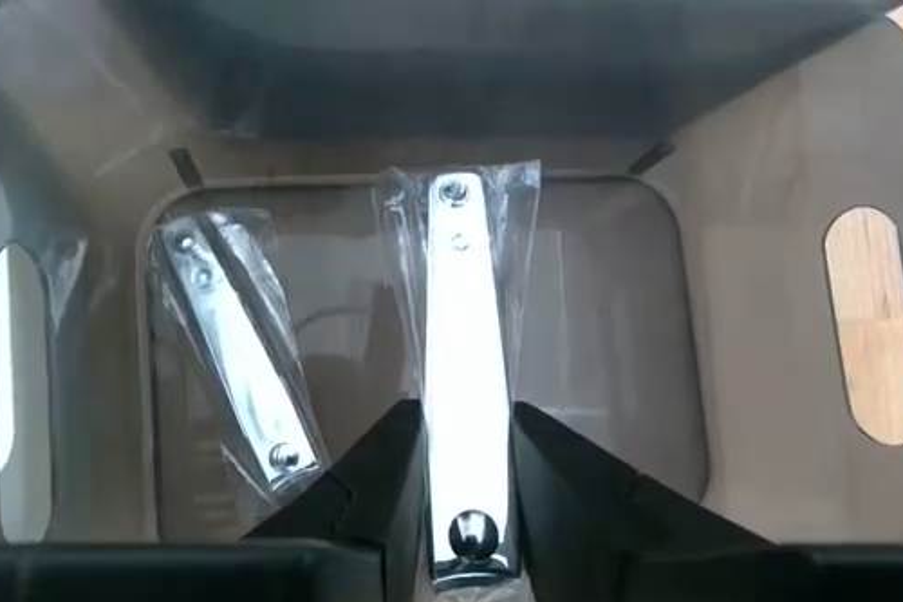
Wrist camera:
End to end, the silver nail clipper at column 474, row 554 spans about 2.9 inches.
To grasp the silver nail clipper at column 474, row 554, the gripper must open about 0.5 inches.
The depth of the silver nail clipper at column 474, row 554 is 3.5 inches.
